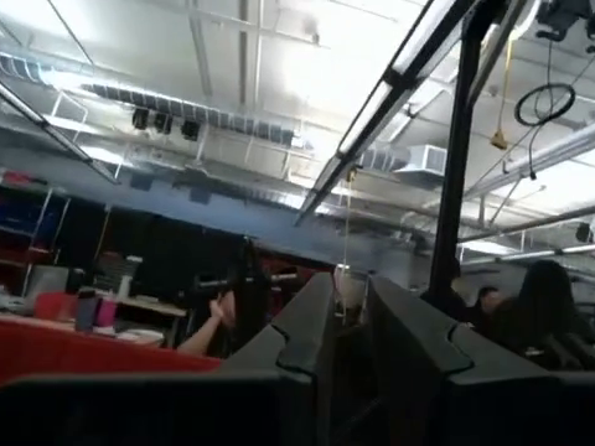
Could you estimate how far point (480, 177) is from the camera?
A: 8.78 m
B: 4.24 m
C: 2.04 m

B

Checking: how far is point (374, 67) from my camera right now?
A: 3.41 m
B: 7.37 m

A

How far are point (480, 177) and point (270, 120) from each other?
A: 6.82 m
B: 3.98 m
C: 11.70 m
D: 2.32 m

D

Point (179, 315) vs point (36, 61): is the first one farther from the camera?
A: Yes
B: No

A

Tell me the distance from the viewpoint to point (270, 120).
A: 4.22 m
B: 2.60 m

A

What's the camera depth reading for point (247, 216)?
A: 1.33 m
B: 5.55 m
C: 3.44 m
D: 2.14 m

B

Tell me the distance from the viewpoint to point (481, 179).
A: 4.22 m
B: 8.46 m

A

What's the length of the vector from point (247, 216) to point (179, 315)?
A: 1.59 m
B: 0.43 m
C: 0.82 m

A

